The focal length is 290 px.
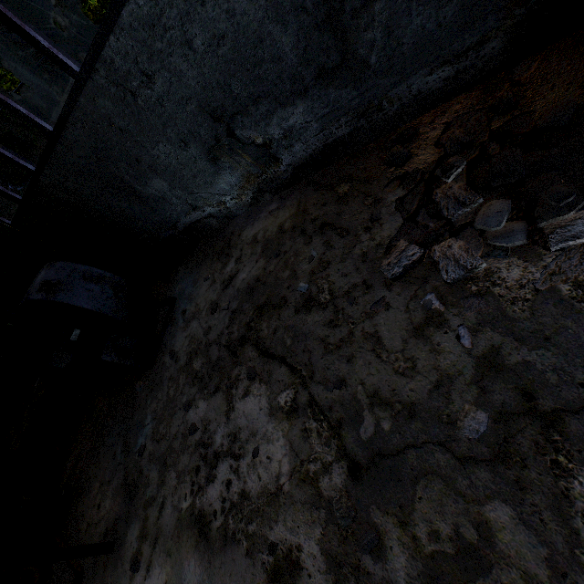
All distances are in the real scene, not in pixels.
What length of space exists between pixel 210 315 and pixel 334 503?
10.1 ft

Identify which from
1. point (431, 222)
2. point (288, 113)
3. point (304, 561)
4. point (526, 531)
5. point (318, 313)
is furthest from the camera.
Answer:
point (288, 113)

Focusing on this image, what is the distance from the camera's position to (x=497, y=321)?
198 cm

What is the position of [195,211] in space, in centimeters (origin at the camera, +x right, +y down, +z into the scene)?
(-178, -149, 539)

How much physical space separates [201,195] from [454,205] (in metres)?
3.98

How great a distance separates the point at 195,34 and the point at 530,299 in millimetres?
3761

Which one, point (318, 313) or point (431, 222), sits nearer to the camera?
point (431, 222)

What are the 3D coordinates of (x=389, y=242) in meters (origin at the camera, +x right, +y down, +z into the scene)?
(0.95, -0.48, 2.85)

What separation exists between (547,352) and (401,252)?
4.06 ft

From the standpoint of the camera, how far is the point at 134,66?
325 centimetres

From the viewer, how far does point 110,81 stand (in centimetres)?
345

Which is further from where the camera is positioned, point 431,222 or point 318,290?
point 318,290

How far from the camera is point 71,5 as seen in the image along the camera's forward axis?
316 inches

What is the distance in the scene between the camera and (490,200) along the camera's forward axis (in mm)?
2287

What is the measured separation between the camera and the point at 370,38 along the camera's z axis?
2.74 metres

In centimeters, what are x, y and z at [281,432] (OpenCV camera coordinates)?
(-10, 132, 275)

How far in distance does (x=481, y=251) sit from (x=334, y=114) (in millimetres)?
2335

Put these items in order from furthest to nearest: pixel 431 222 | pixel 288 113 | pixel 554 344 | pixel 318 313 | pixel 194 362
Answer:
pixel 194 362 > pixel 288 113 > pixel 318 313 > pixel 431 222 > pixel 554 344

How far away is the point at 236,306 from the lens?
13.6 feet

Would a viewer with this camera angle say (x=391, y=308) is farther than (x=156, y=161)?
No

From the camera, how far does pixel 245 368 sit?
3.46 m

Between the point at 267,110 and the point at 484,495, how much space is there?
4046 millimetres

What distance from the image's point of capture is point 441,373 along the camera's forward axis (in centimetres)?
208
